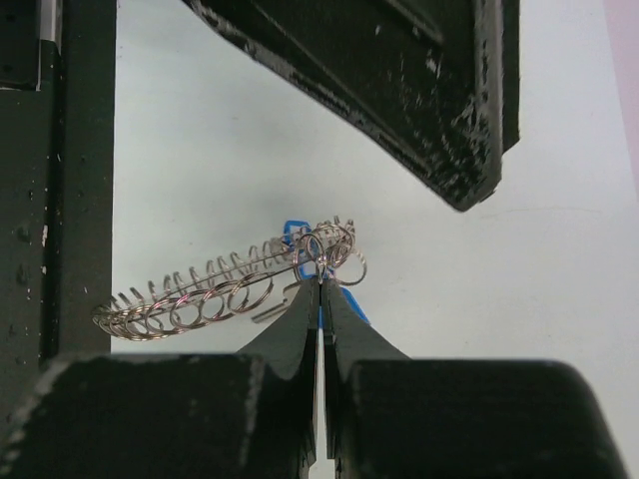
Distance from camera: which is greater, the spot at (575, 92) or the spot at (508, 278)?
spot at (575, 92)

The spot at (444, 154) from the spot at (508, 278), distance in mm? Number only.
410

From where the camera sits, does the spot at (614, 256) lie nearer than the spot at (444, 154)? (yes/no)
No.

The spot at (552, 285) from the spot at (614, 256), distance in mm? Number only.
137

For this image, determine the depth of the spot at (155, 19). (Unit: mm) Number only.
331

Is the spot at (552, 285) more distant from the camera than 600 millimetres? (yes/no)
No.

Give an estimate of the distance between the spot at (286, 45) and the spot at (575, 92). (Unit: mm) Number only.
620

